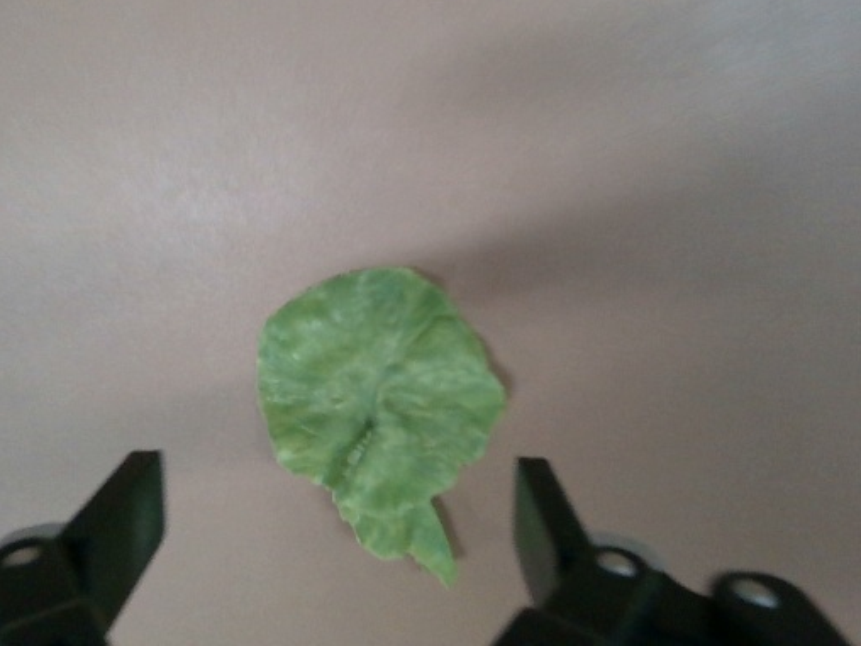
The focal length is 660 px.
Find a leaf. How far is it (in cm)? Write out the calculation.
Position in the image: (382, 399)
Edge pixels: (340, 514), (411, 271)
Size in pixels = √((411 - 340)² + (514 - 271)²) = 253 px
Physical size ≈ 11.8 cm
Depth = focal length · physical size / size in pixels = 660 · 11.8 / 253 = 30.8 cm
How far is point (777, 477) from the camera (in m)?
0.298
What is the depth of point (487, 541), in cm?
31.2
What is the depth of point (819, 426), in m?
0.293
